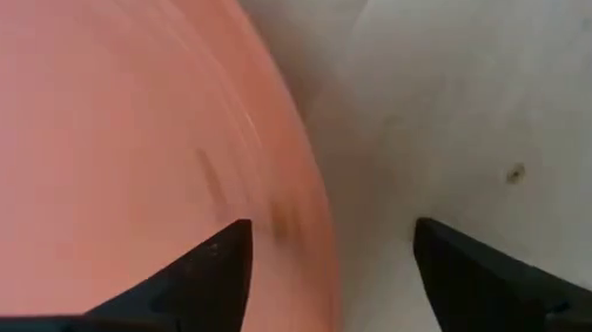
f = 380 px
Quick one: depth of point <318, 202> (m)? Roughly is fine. 0.11
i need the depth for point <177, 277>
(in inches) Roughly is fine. 3
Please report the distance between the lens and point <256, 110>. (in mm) 108
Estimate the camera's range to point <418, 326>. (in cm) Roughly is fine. 11
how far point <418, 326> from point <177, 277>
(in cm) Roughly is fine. 8
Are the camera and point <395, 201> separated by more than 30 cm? No.
